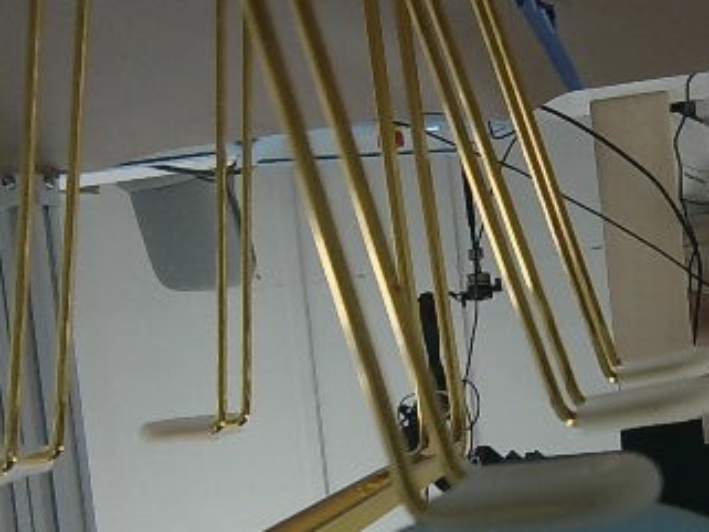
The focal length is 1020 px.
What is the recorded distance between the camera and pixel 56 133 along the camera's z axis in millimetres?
632

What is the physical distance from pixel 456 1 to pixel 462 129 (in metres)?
0.27

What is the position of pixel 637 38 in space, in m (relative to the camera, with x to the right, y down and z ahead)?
(0.145, -0.117, 0.526)

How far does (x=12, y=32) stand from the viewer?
1.448 ft

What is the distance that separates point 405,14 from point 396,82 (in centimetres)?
28.4

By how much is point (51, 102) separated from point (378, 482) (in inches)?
15.12

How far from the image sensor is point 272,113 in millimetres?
634

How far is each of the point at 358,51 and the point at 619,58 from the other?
0.497 feet

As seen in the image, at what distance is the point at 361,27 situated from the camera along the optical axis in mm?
468

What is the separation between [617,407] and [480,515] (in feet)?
0.24

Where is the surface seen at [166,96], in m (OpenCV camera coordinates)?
(-0.097, -0.088, 0.566)

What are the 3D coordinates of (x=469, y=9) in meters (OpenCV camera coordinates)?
(0.050, -0.110, 0.452)

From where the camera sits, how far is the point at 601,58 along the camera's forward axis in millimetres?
557

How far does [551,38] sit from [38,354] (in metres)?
0.42

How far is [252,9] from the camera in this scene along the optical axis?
0.15m

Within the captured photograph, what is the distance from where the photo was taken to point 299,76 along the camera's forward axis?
1.801 ft

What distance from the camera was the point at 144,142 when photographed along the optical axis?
68.7cm

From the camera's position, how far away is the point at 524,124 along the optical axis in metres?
0.26
